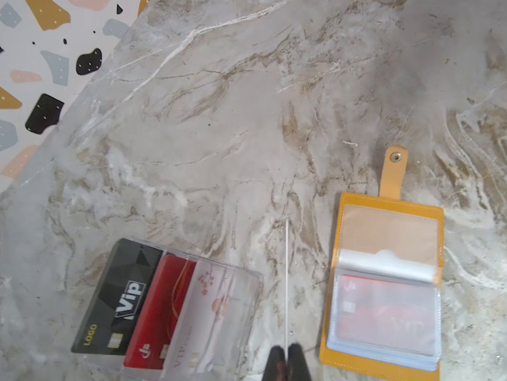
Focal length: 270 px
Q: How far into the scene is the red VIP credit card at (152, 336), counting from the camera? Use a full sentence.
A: Relative to the camera, the red VIP credit card at (152, 336) sits at a depth of 23.1 cm.
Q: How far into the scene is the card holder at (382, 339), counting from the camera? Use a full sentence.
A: Relative to the camera, the card holder at (382, 339) sits at a depth of 24.3 cm.
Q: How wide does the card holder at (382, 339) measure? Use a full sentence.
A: The span of the card holder at (382, 339) from edge to edge is 10.2 cm.
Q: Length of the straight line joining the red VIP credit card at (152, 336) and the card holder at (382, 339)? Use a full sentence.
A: The Euclidean distance from the red VIP credit card at (152, 336) to the card holder at (382, 339) measures 20.0 cm.
